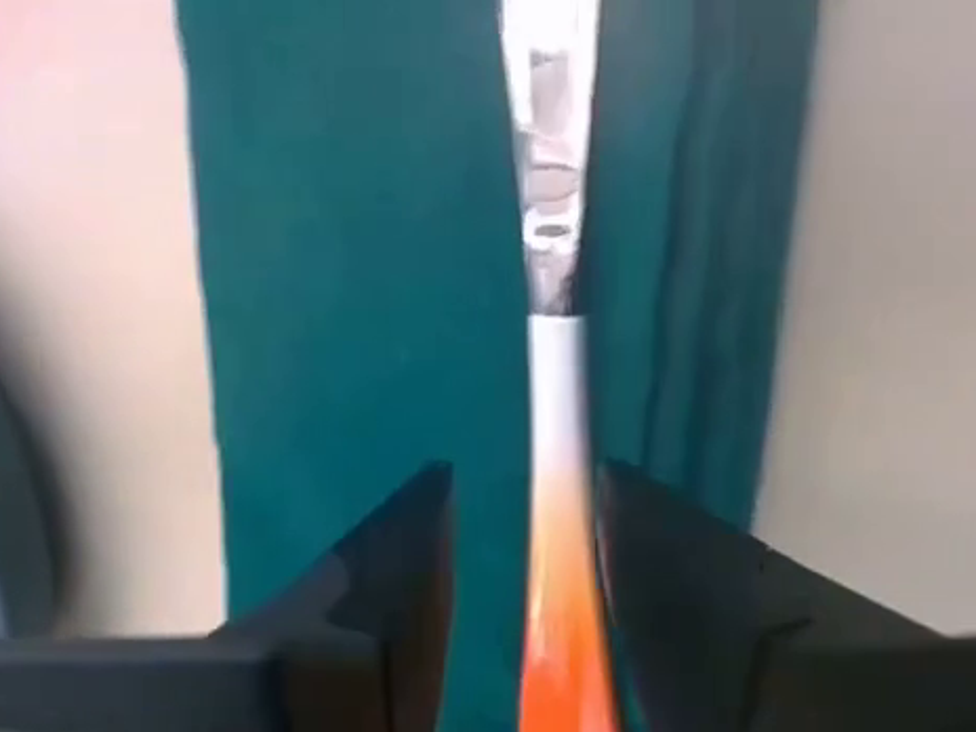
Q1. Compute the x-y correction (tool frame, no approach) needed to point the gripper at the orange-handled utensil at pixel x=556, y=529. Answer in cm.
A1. 0.5 centimetres to the right / 1.6 centimetres down

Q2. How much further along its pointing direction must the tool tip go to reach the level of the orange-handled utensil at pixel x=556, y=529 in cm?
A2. roughly 1.4 centimetres

